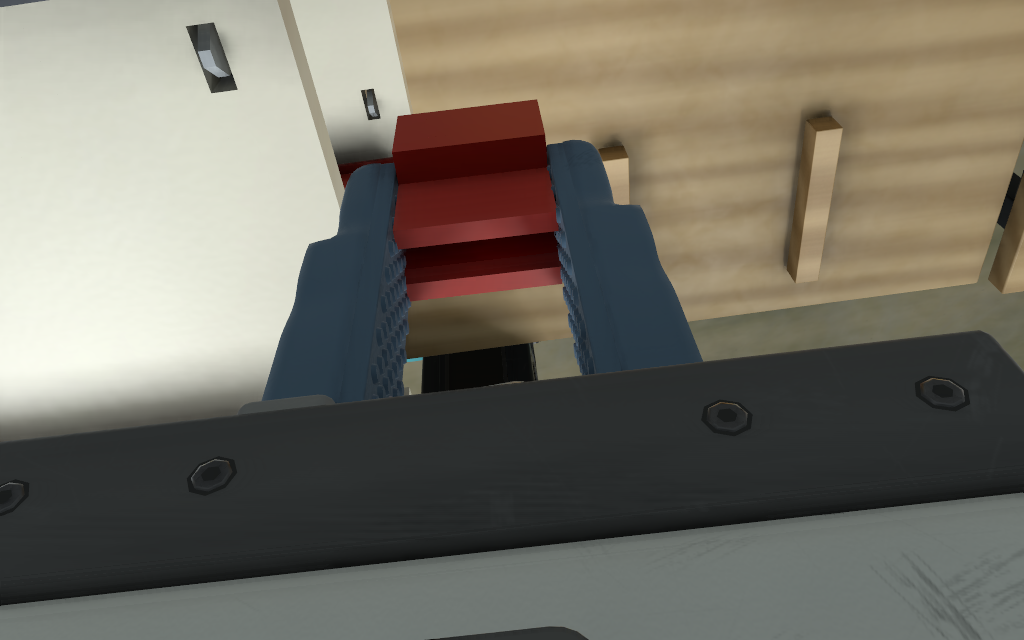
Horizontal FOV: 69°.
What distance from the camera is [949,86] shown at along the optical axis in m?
0.562

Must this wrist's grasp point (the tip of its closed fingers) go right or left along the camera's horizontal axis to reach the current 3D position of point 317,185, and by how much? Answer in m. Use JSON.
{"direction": "left", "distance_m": 0.047}

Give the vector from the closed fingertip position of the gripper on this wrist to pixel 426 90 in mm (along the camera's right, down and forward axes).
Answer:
(-54, -138, 377)

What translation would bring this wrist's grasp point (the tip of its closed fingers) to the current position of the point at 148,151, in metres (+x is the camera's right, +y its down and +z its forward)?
(-0.090, -0.018, 0.039)

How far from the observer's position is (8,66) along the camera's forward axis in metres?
0.185

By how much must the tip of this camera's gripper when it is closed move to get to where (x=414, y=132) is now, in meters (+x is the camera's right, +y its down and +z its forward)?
(-0.012, -0.011, -0.009)

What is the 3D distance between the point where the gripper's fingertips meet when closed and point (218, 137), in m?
0.083

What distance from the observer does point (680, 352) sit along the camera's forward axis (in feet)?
0.325

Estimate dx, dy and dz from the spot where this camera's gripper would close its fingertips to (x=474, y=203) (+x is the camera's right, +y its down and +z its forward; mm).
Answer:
(0, 5, -21)

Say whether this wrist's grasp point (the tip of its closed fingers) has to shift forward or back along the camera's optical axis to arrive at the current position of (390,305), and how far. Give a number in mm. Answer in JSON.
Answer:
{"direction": "back", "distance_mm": 37}

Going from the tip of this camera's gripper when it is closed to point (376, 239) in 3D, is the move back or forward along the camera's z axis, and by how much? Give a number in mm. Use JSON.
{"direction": "back", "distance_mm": 30}

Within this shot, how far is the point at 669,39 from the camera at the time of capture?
1.730ft

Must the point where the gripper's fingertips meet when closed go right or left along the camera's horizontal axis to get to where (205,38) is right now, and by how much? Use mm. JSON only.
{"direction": "left", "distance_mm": 67}

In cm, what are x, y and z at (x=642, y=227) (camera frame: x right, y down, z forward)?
(2.2, -1.5, 12.4)

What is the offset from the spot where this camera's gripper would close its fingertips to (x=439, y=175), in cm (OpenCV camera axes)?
(-0.7, -0.2, -1.2)

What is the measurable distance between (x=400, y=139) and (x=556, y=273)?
0.042 metres

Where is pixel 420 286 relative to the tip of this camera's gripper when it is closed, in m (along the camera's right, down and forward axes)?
(-0.010, 0.021, -0.018)

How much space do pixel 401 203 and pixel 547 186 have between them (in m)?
0.028

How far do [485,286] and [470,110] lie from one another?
41 mm

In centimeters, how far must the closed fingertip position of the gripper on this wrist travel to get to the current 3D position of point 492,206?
2.4
